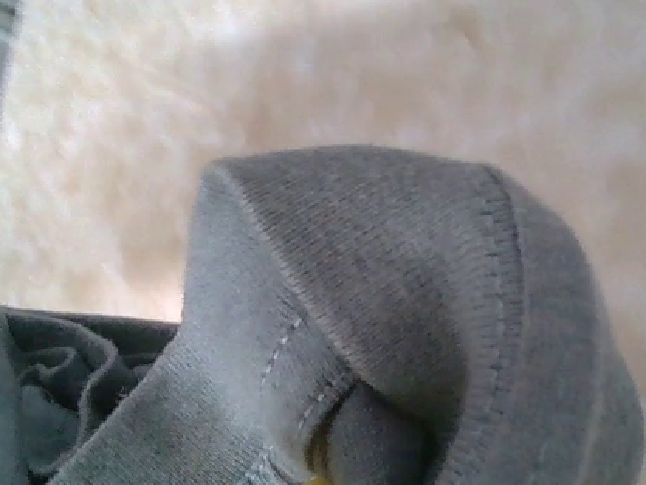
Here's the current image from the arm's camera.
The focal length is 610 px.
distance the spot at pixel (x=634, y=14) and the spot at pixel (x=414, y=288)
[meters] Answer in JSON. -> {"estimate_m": 0.199}
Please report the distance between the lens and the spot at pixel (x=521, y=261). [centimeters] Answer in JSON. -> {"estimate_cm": 7.0}
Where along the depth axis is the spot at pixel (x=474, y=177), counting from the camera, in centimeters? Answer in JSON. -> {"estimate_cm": 8.4}
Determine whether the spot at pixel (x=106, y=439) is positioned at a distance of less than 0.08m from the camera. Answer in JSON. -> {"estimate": false}
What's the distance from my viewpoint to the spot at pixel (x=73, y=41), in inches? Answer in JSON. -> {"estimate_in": 21.1}
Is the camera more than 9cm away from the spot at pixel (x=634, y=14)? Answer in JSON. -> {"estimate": true}
